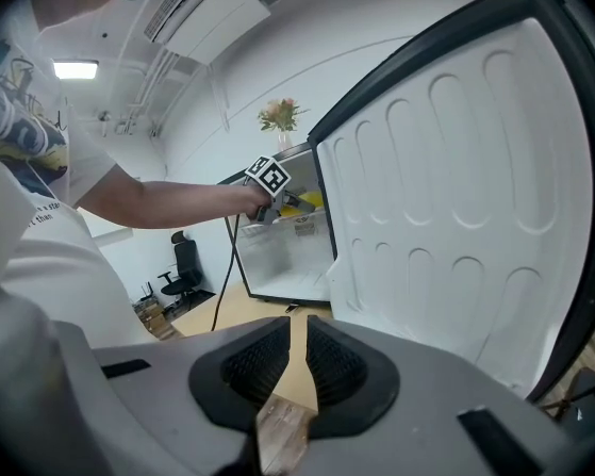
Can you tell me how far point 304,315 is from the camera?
0.475m

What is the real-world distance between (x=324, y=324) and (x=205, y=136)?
2.178 metres

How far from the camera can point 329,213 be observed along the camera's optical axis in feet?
1.042

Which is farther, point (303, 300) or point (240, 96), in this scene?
point (240, 96)

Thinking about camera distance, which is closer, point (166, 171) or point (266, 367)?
point (266, 367)

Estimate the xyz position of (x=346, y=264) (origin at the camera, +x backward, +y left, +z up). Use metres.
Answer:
(-0.312, -0.098, -0.054)

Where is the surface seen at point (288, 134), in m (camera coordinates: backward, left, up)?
(-0.523, 0.032, 0.375)

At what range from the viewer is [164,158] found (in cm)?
216.3

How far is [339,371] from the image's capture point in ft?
0.220

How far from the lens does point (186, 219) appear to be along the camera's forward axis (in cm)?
30.1

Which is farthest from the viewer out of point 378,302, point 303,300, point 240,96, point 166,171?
point 166,171

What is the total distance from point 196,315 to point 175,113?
2939 mm

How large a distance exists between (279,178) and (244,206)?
107mm

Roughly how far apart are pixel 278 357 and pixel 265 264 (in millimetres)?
587

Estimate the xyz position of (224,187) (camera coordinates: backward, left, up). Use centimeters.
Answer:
(-33.8, 16.7, 11.4)

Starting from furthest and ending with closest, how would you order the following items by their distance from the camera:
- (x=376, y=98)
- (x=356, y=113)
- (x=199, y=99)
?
(x=199, y=99) > (x=356, y=113) > (x=376, y=98)

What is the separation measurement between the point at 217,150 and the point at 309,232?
153.2cm

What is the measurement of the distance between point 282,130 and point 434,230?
1.973 ft

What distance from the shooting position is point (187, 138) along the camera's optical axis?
1.716 metres

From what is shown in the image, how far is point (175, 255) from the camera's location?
92.64 inches

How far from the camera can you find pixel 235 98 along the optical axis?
1221 millimetres

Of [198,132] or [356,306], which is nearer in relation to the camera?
[356,306]

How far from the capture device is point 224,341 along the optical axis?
68 millimetres
